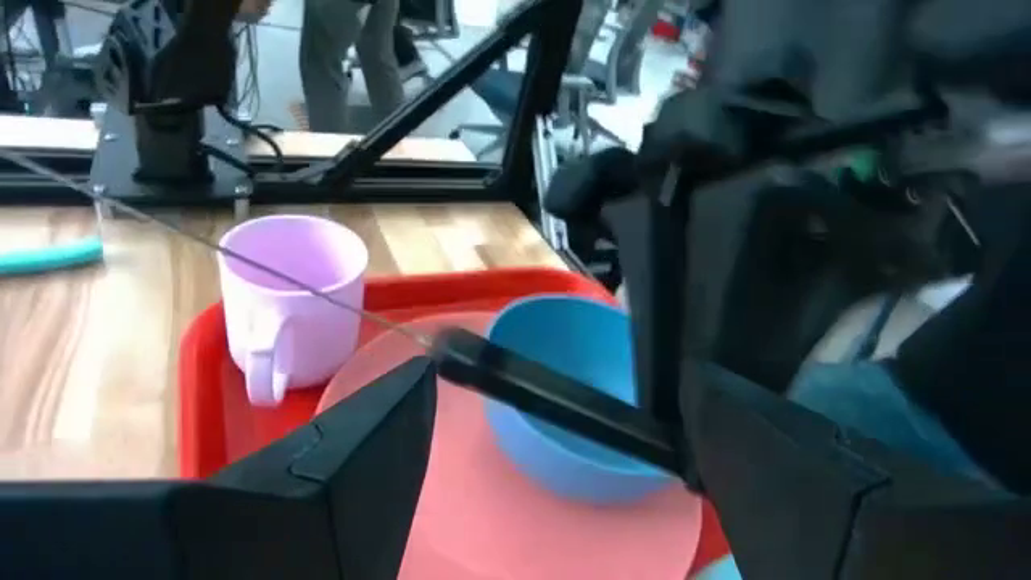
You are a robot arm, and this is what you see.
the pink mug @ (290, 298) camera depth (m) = 0.29
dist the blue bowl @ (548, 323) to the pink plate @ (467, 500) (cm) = 13
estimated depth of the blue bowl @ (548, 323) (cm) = 37
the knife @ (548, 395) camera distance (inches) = 5
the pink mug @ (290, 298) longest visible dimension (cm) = 11
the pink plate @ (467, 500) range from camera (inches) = 12
